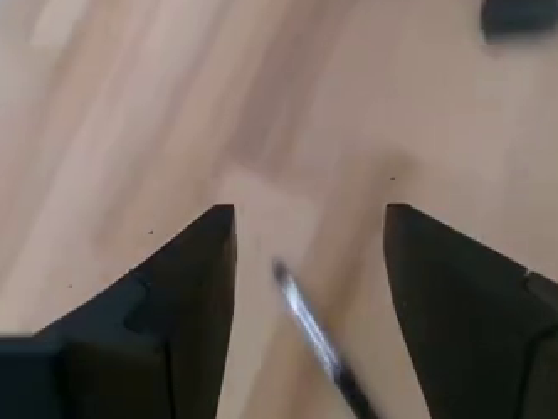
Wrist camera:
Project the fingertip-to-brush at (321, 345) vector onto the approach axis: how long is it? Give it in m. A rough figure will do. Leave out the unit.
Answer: 0.05
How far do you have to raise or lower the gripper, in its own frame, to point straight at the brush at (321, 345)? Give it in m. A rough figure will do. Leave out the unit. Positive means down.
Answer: 0.07
